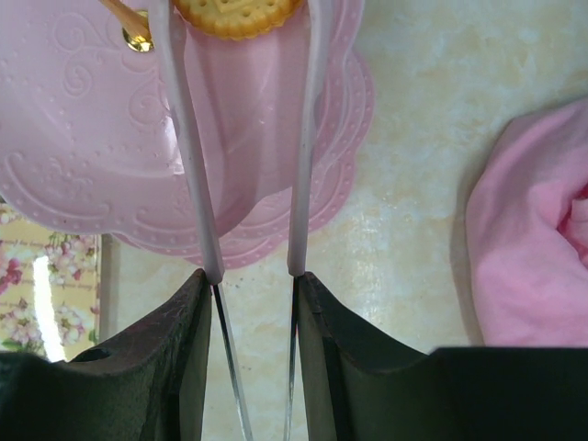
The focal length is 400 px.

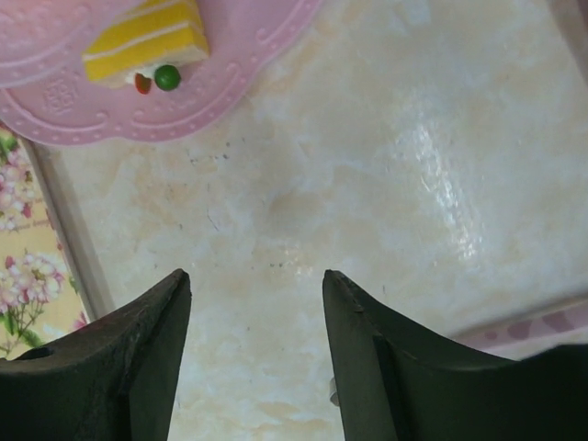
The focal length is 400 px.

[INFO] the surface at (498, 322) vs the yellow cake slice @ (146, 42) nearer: the yellow cake slice @ (146, 42)
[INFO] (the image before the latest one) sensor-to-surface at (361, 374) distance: 0.057 m
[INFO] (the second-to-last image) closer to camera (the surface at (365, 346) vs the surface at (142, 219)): the surface at (365, 346)
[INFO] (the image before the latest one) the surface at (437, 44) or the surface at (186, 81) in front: the surface at (186, 81)
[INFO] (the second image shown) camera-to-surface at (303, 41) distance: 0.226 m
